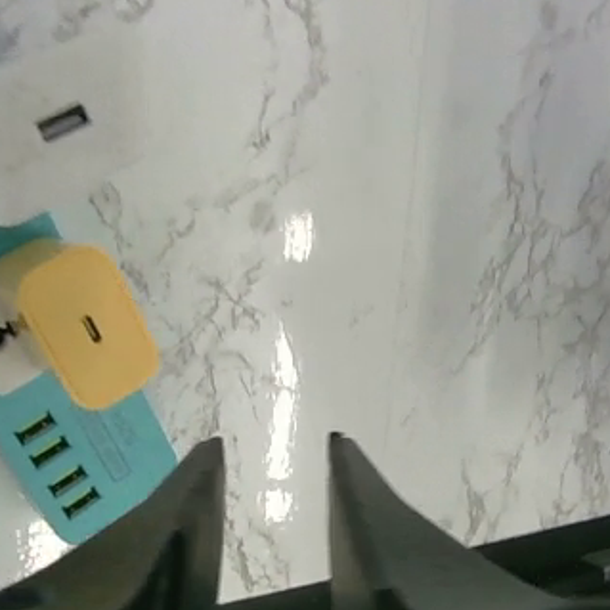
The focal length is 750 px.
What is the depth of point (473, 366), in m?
0.39
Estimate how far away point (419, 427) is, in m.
0.38
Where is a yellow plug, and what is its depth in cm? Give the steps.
Location: (67, 293)
Endpoints: (38, 345), (124, 284)
Size in pixels = sqrt((124 - 38)^2 + (345 - 284)^2) = 105 px
Real size: about 2.8 cm
Distance = focal length * real size / size in pixels = 750 * 2.8 / 105 = 20.0 cm
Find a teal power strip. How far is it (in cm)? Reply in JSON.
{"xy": [85, 465], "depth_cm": 25.0}
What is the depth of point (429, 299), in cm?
36.5
